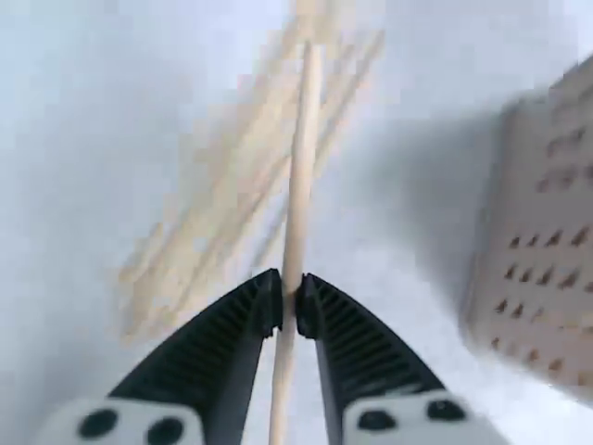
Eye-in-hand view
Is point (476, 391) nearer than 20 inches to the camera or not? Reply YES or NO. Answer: YES
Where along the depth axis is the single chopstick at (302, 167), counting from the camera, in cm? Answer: 13.0 centimeters
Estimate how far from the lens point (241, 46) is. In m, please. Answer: 0.258 meters
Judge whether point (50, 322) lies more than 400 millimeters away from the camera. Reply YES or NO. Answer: NO
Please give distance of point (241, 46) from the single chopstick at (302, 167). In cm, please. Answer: 15.9 centimeters
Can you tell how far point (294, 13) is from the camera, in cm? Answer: 25.8 centimeters
